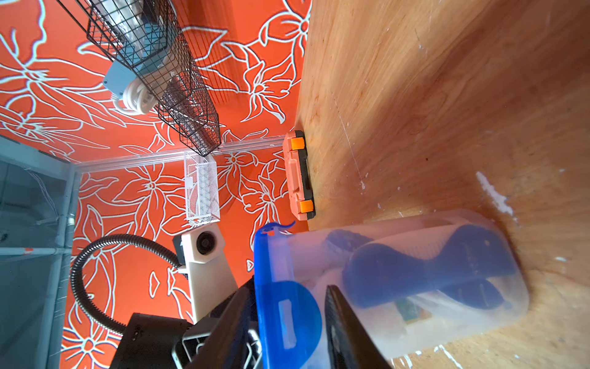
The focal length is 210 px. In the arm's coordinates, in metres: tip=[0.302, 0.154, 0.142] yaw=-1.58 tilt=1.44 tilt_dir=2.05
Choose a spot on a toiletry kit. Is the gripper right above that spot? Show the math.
Toiletry kit: at (424, 271)
Going straight down, the gripper lands at: (296, 296)
Offset right in the image ~ -0.003 m
Offset up in the image ~ -0.008 m, ignoring height (the point only appears above the landing spot because of the viewpoint)
Image right, in the arm's axes = (cos(yaw), sin(yaw)) = (cos(-1.58), sin(-1.58)) = (-0.009, -1.000)
Image up, in the arm's axes = (-sin(yaw), cos(yaw)) = (1.000, -0.009)
Move = offset right * image right + offset up * image up = -0.003 * (-0.009, -1.000) + (-0.008) * (1.000, -0.009) = (-0.008, 0.003) m
Goal = tip + move = (0.302, 0.154) + (-0.008, 0.003) = (0.294, 0.157) m
Length of the move = sqrt((-0.008)**2 + 0.003**2) = 0.009 m
Lined up (within 0.02 m)? 0.009 < 0.02, so yes
